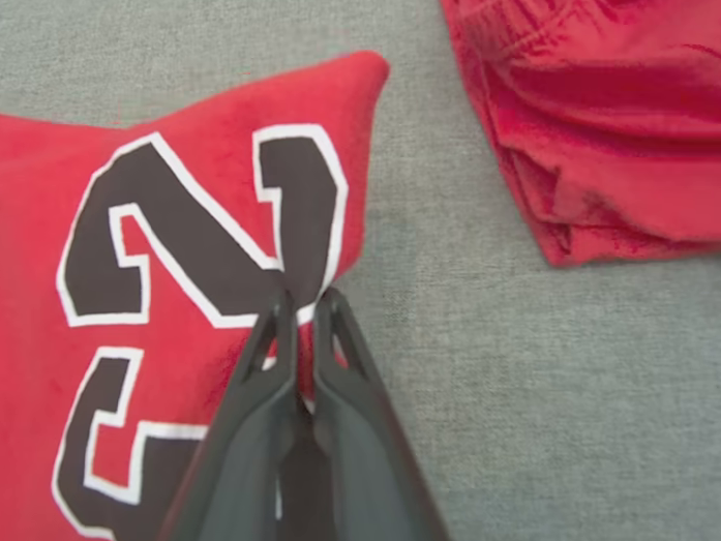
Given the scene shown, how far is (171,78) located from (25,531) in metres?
0.174

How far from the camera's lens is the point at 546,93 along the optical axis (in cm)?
16.4

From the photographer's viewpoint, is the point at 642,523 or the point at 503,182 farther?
the point at 503,182

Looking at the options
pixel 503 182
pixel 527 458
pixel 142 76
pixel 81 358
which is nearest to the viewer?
pixel 81 358

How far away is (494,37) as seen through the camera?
154mm

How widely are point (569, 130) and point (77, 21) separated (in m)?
0.217

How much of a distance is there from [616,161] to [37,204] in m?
0.184

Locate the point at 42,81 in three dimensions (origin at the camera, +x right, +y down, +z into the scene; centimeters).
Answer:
(-14.2, -8.5, 20.8)

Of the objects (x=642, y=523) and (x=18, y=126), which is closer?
(x=642, y=523)

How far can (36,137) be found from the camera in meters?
0.184

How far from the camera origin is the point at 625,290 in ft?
0.542

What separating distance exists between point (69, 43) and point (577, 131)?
214 mm

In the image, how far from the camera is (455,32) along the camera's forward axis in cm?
19.7

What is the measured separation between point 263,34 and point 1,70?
12.6cm

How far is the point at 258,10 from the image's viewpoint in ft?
0.699

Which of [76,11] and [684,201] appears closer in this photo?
[684,201]

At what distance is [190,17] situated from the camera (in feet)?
0.704

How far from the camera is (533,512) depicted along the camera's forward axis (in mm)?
148

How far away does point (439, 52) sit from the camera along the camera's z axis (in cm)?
19.9

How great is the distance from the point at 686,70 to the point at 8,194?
0.689 ft

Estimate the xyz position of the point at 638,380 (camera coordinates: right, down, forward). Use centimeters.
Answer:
(7.8, 3.1, 15.7)

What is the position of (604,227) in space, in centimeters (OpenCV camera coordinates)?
(6.9, -1.3, 15.8)

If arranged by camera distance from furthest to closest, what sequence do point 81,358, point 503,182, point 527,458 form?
point 503,182
point 527,458
point 81,358
